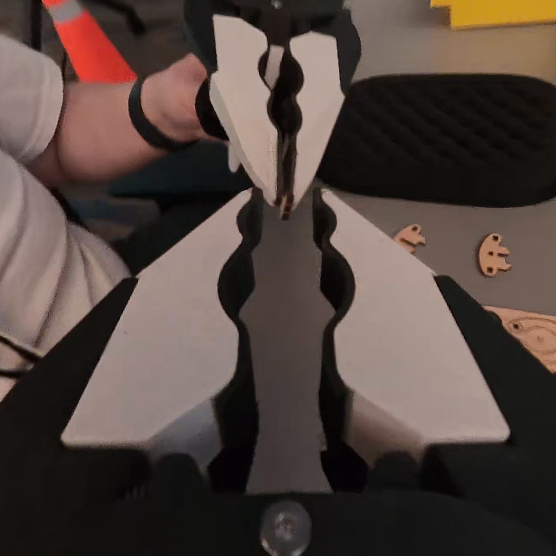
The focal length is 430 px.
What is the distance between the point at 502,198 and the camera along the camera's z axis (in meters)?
0.27

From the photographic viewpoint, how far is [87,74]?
5.199ft

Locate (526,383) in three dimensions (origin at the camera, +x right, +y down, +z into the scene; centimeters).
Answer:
(4.1, 1.7, 7.3)

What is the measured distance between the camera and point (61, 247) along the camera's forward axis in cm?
35.3

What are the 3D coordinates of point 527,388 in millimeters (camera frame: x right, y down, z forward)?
(41, 17, 72)

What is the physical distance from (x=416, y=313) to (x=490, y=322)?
0.01 m

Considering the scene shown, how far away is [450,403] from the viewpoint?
0.231 feet

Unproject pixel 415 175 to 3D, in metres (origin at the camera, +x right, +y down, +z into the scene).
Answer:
(0.094, -0.073, 0.285)

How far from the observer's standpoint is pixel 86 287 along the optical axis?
14.55 inches

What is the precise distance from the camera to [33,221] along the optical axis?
1.080 feet

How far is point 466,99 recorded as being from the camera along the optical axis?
30.9cm

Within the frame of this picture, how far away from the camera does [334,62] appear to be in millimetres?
198

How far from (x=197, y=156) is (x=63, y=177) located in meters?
0.16

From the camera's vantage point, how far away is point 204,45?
0.18 metres
